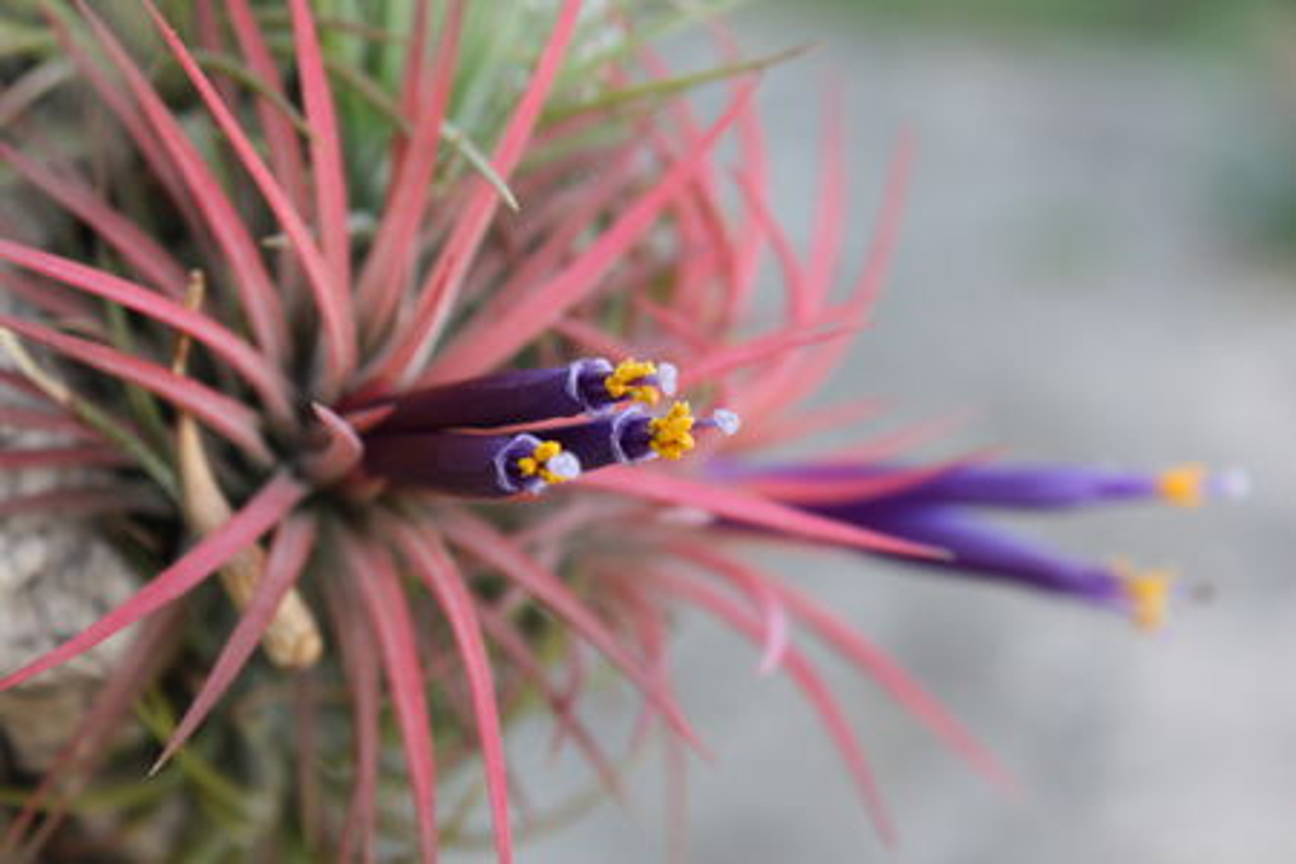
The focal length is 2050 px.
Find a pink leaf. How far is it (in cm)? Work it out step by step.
Location: (747, 511)
Edge pixels: (583, 476), (940, 557)
Size in the image = sqrt((940 - 583)**2 + (557 - 476)**2) = 366 px
Actual size ~ 3.6 cm
Depth = focal length * actual size / size in the image = 2050 * 3.6 / 366 = 20.2 cm
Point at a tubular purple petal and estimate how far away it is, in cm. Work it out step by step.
Location: (1023, 482)
Edge pixels: (741, 470), (1242, 488)
Size in the image = sqrt((1242 - 741)**2 + (488 - 470)**2) = 501 px
Actual size ~ 5.8 cm
Depth = focal length * actual size / size in the image = 2050 * 5.8 / 501 = 23.7 cm
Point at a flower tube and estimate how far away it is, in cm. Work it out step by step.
Location: (531, 396)
Edge pixels: (384, 419), (675, 375)
Size in the image = sqrt((675 - 384)**2 + (419 - 375)**2) = 294 px
Actual size ~ 2.7 cm
Depth = focal length * actual size / size in the image = 2050 * 2.7 / 294 = 18.8 cm
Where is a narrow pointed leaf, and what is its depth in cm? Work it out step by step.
Location: (249, 626)
Edge pixels: (154, 773), (309, 519)
Size in the image = sqrt((309 - 154)**2 + (773 - 519)**2) = 298 px
Actual size ~ 2.8 cm
Depth = focal length * actual size / size in the image = 2050 * 2.8 / 298 = 19.3 cm
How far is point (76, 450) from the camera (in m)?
0.199
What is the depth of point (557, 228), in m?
0.223
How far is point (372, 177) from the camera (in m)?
0.216
